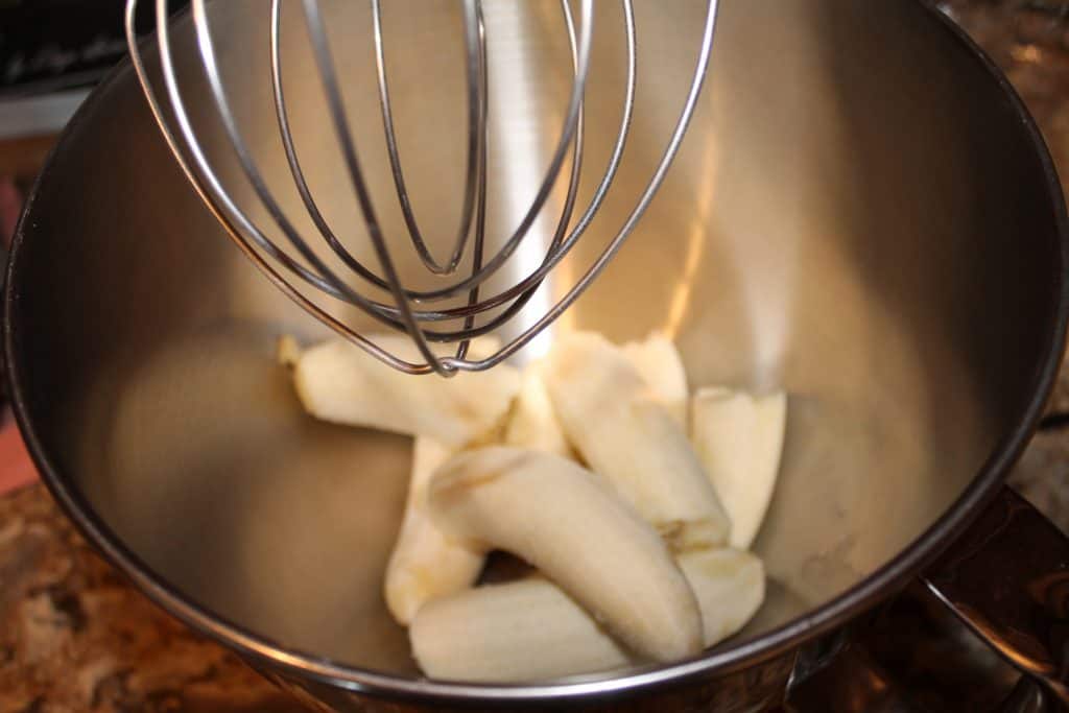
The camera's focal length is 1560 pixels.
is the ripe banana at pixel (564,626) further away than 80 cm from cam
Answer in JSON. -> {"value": false}
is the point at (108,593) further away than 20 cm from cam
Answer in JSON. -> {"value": true}
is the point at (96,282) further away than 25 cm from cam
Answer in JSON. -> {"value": true}
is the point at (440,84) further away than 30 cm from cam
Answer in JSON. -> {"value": true}
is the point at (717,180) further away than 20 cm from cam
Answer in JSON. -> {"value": true}
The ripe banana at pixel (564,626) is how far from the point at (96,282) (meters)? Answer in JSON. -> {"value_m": 0.16}
